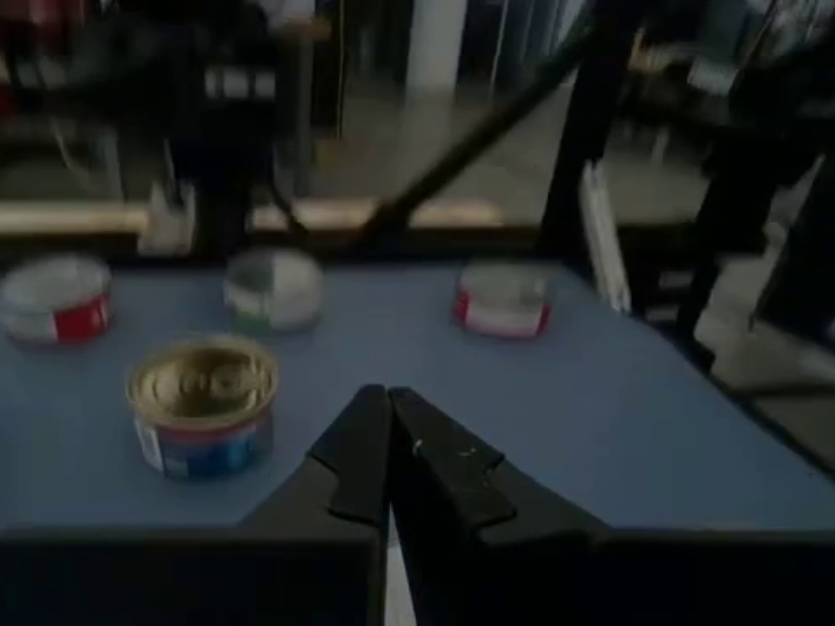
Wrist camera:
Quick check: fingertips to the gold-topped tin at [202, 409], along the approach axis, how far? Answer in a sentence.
Along the tool axis, the gold-topped tin at [202, 409] sits beyond the tool tip by 17.4 cm.
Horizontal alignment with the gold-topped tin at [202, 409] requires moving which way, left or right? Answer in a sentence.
To line up with the gold-topped tin at [202, 409], the gripper must shift left.
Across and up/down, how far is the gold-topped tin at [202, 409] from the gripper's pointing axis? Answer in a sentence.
In the gripper's frame, pointing the fingers straight at the gold-topped tin at [202, 409] calls for a shift of 8.7 cm to the left and 9.6 cm down.
